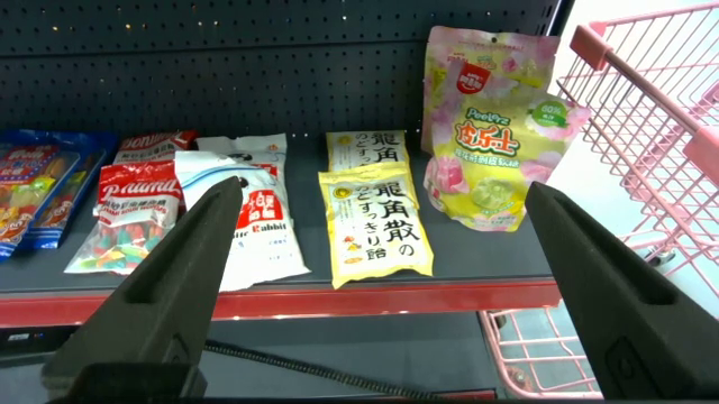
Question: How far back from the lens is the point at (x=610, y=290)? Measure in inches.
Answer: 3.4 inches

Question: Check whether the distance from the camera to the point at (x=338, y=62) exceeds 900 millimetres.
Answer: no

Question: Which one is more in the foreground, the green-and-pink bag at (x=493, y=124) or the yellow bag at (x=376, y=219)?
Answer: the green-and-pink bag

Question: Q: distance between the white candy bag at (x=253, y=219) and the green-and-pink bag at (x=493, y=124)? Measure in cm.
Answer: 29.2 centimetres

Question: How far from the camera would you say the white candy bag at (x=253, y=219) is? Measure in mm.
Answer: 432 millimetres

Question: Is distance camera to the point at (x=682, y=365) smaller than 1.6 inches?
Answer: no

